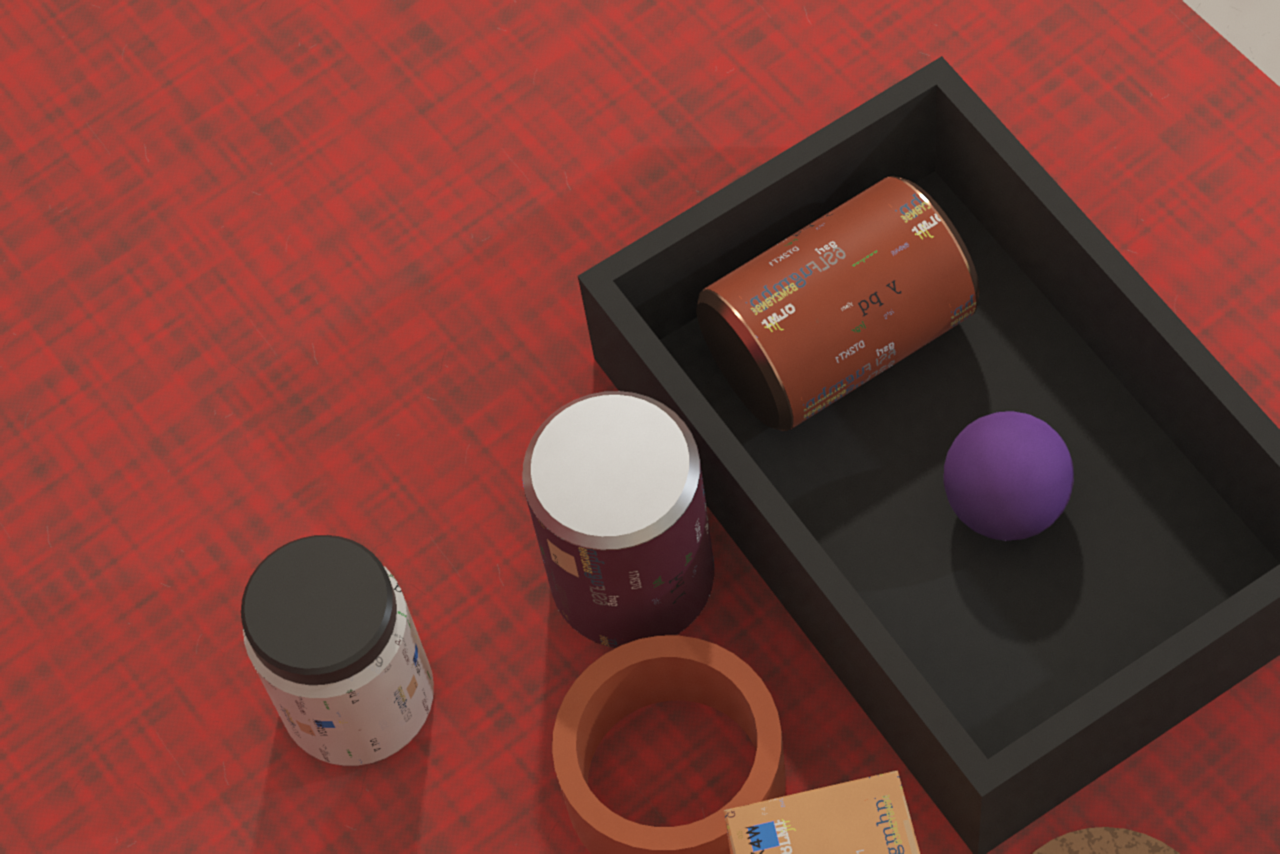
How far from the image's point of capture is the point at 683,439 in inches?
45.23

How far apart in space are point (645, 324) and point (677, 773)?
0.20m

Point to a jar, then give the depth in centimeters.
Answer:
(337,649), 112.5 centimeters

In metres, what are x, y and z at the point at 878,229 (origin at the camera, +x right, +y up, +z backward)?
(0.106, 0.088, -1.228)

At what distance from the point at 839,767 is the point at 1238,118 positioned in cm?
38.4

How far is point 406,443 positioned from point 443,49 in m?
0.22

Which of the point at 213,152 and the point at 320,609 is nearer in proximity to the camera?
the point at 320,609

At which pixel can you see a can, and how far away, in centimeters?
(620, 517), 113.4 centimeters

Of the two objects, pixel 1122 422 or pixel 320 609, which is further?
pixel 1122 422

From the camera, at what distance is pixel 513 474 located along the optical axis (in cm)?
127.3

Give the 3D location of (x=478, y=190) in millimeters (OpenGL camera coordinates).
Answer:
(-79, 115, -1348)

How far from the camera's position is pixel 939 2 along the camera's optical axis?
137.8 cm

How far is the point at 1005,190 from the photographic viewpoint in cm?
126.1

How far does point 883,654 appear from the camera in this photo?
113.4cm

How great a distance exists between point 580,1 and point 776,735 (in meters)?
0.43

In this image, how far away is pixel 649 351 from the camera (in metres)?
1.21

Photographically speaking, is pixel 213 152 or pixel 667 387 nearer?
pixel 667 387

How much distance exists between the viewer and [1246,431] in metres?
1.17

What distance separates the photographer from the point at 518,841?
3.898 feet
